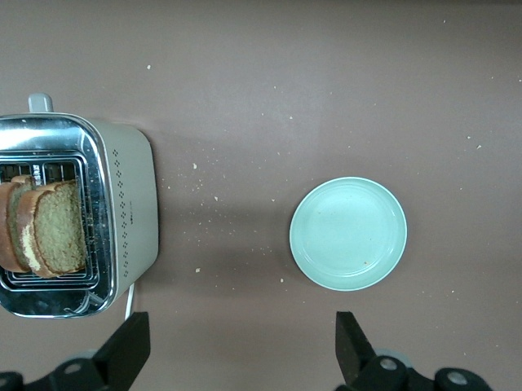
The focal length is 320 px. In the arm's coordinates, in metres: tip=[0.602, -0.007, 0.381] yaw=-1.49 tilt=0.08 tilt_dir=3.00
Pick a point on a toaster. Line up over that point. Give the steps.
Toaster: pixel (46, 144)
Where the gripper would land: (261, 197)
Gap right in the image ≈ -0.236 m
Gap up in the image ≈ 0.096 m
Image right, in the arm's axes = (cos(yaw), sin(yaw)) = (cos(-1.49), sin(-1.49)) = (0.081, -0.997)
Image up, in the arm's axes = (-sin(yaw), cos(yaw)) = (0.997, 0.081)
Move = gap right × image right + gap up × image up = -0.236 × (0.081, -0.997) + 0.096 × (0.997, 0.081) = (0.077, 0.243) m
Goal = tip + move = (0.602, -0.007) + (0.077, 0.243) = (0.679, 0.236) m
Length of the move = √(0.077² + 0.243²) = 0.255 m
Lined up before moving (within 0.02 m)? 0.255 ≥ 0.02, so no
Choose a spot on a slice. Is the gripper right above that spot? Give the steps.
Slice: pixel (50, 215)
Where the gripper would land: (261, 197)
Gap right in the image ≈ -0.225 m
Gap up in the image ≈ 0.020 m (as if seen from straight overhead; perspective puts the point's pixel below the landing spot)
Image right, in the arm's axes = (cos(yaw), sin(yaw)) = (cos(-1.49), sin(-1.49)) = (0.081, -0.997)
Image up, in the arm's axes = (-sin(yaw), cos(yaw)) = (0.997, 0.081)
Move = gap right × image right + gap up × image up = -0.225 × (0.081, -0.997) + 0.020 × (0.997, 0.081) = (0.002, 0.226) m
Goal = tip + move = (0.602, -0.007) + (0.002, 0.226) = (0.604, 0.219) m
Length of the move = √(0.002² + 0.226²) = 0.226 m
Lined up (within 0.02 m)? 0.226 ≥ 0.02, so no
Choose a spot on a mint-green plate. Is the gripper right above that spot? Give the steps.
Mint-green plate: pixel (348, 230)
Where the gripper would land: (261, 197)
Gap right in the image ≈ 0.150 m
Gap up in the image ≈ -0.059 m
Image right, in the arm's axes = (cos(yaw), sin(yaw)) = (cos(-1.49), sin(-1.49)) = (0.081, -0.997)
Image up, in the arm's axes = (-sin(yaw), cos(yaw)) = (0.997, 0.081)
Move = gap right × image right + gap up × image up = 0.150 × (0.081, -0.997) + (-0.059) × (0.997, 0.081) = (-0.047, -0.154) m
Goal = tip + move = (0.602, -0.007) + (-0.047, -0.154) = (0.555, -0.161) m
Length of the move = √((-0.047)² + (-0.154)²) = 0.161 m
Lined up (within 0.02 m)? 0.161 ≥ 0.02, so no
